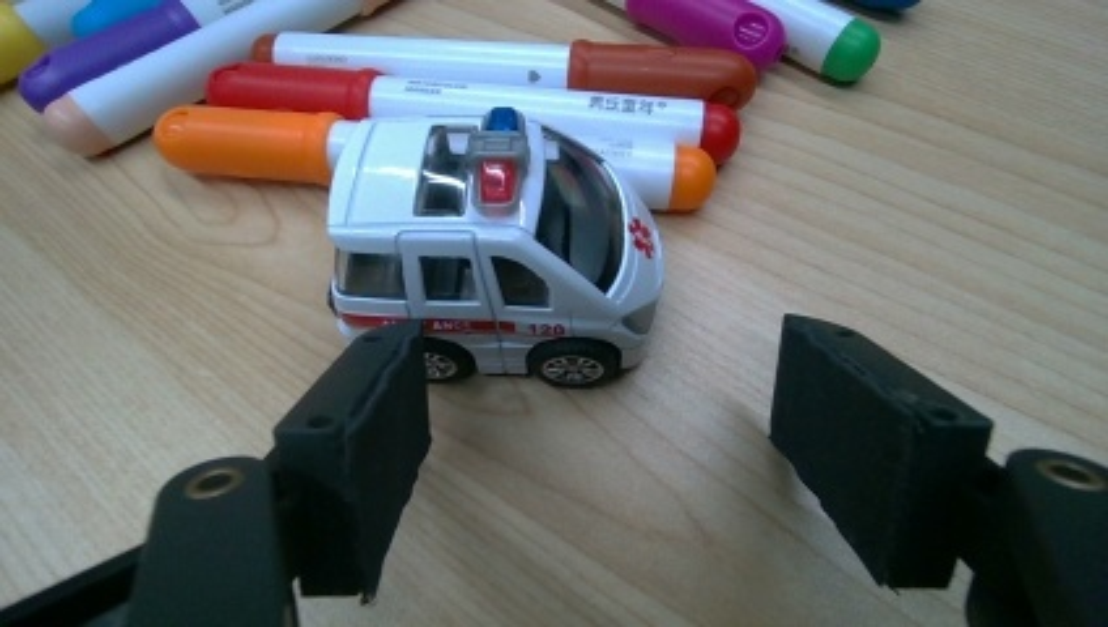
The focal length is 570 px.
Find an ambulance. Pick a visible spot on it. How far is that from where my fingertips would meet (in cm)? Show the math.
Where the fingertips would meet: pixel (598, 346), depth ≈ 11.2 cm
Ambulance: pixel (495, 231), depth ≈ 9.1 cm
Ahead = object depth - fingertip depth = 9.1 - 11.2 = -2.1 cm
Right of the fingertips ≈ -1.8 cm
Down from the fingertips ≈ -2.0 cm
Straight-line distance = √(ahead² + right² + down²) = √((-2.1)² + (-1.8)² + (-2.0)²) = 3.4 cm
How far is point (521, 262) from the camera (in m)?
0.094
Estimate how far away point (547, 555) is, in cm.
9.9
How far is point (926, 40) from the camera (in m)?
0.167
